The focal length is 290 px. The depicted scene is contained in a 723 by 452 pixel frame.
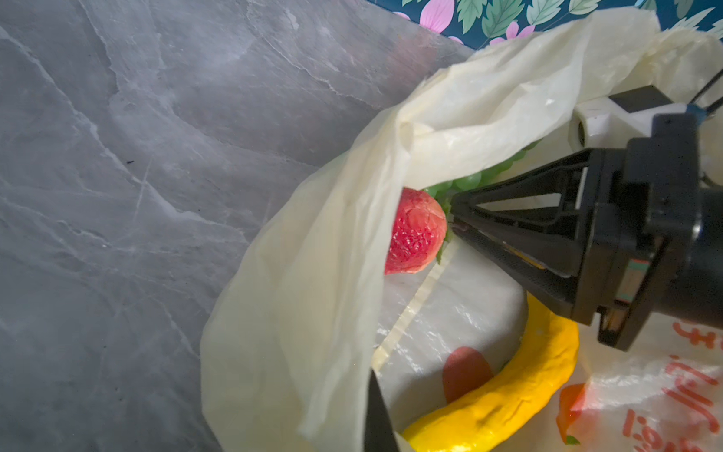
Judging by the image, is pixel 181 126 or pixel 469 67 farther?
pixel 181 126

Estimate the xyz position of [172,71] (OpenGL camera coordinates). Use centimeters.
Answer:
(-13.2, 10.1, -20.2)

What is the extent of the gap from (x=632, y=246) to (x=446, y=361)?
122mm

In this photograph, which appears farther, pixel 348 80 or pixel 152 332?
pixel 348 80

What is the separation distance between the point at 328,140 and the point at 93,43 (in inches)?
6.39

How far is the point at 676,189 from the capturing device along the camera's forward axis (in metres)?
0.100

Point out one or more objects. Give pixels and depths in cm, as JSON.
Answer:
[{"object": "yellow banana", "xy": [501, 402], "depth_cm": 16.3}, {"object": "red strawberry", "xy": [413, 235], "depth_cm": 16.7}]

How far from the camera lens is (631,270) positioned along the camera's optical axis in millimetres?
114

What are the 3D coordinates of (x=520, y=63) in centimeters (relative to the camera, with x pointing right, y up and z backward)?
(6.8, 6.5, -12.3)

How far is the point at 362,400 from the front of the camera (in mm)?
70

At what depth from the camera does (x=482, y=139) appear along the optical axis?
116 mm

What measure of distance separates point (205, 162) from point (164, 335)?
98 millimetres

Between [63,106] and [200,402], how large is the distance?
174mm

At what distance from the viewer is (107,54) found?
0.620 ft

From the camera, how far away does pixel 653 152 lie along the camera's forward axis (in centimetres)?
11.1

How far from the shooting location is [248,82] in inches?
8.76

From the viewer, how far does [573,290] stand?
0.469ft
